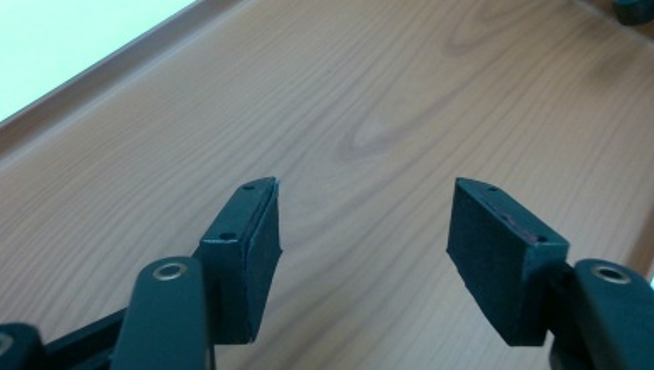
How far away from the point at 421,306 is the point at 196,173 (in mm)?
120

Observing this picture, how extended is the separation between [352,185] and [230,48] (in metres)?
0.11

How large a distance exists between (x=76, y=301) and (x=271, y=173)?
0.10 m

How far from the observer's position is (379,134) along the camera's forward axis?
19.3 centimetres

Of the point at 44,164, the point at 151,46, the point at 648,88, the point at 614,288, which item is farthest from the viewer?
the point at 648,88

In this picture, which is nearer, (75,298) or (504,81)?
(75,298)

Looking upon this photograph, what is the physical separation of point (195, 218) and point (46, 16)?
154 millimetres

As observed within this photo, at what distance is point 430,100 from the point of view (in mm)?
205

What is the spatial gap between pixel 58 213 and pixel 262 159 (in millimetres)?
92

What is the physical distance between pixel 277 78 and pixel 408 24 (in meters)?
0.09

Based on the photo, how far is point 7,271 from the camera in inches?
5.87

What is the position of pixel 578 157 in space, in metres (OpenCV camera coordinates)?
(0.138, -0.015, 0.198)

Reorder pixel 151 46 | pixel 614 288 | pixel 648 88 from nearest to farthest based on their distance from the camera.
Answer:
pixel 614 288
pixel 151 46
pixel 648 88

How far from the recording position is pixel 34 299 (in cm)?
14.6

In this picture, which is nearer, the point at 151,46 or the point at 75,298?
the point at 75,298

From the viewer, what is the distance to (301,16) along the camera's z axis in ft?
0.73

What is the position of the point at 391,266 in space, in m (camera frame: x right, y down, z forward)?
(0.029, 0.037, 0.165)

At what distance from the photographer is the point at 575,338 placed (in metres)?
0.06

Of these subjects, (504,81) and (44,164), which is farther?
(504,81)

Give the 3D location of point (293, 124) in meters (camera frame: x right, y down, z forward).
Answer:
(-0.017, -0.031, 0.191)

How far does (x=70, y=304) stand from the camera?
146mm

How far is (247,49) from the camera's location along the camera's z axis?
208 mm

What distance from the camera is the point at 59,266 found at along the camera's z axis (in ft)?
0.50
